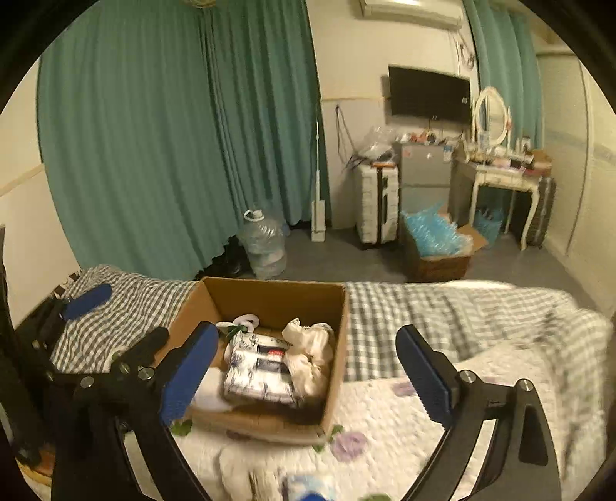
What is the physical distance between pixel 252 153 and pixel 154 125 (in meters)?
0.98

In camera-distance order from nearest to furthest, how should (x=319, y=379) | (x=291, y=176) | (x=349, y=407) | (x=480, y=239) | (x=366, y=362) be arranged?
(x=319, y=379) < (x=349, y=407) < (x=366, y=362) < (x=480, y=239) < (x=291, y=176)

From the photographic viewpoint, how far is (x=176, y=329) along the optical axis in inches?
10.78

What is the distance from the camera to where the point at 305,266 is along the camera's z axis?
5.717 ft

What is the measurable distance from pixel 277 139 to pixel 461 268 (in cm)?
172.1

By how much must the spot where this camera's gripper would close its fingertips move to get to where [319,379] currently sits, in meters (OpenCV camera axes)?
(0.011, 0.091, 0.101)

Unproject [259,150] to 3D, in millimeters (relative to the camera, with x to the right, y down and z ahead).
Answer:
(-423, -949, 1899)

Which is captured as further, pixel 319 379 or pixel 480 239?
pixel 480 239

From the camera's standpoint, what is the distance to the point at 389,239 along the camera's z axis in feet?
5.63

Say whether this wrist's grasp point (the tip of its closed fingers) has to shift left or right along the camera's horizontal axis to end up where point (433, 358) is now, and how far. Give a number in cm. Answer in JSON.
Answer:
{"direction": "right", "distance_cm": 5.1}

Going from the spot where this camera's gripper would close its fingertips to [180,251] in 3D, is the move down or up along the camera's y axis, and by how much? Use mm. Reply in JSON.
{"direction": "up", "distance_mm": 89}

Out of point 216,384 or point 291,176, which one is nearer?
point 216,384

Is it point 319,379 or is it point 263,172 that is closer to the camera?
point 319,379

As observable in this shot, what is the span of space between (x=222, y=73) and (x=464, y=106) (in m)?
2.06

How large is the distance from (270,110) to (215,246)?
1230 millimetres

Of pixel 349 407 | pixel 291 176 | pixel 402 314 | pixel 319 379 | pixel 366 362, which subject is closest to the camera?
pixel 319 379

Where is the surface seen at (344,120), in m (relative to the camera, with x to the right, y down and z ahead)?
(0.296, -1.106, 1.647)

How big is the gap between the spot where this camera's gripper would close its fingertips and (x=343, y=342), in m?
0.14

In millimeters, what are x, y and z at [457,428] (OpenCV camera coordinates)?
(47, 53, 49)

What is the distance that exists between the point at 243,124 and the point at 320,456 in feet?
7.10

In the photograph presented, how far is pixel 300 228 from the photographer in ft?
7.38

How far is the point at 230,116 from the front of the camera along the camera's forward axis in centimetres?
171.4

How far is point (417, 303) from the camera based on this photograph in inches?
15.48

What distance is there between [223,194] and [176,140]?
718 millimetres

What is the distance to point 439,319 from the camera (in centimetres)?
35.4

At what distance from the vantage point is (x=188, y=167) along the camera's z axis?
1.43 meters

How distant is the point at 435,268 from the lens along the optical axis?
1.31m
